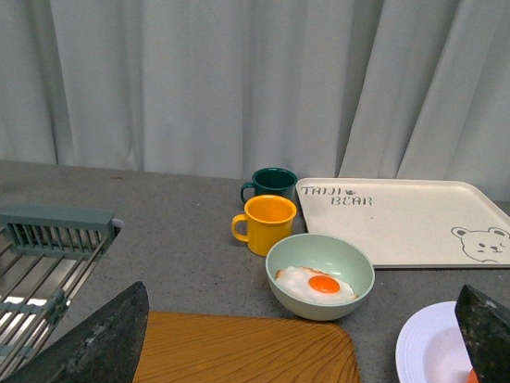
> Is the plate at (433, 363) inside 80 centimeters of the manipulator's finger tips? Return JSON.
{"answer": true}
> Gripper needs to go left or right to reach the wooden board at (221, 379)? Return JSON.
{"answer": "left"}
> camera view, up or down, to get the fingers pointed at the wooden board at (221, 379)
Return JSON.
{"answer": "down"}
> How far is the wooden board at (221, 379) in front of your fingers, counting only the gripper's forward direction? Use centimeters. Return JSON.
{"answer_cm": 16.6}
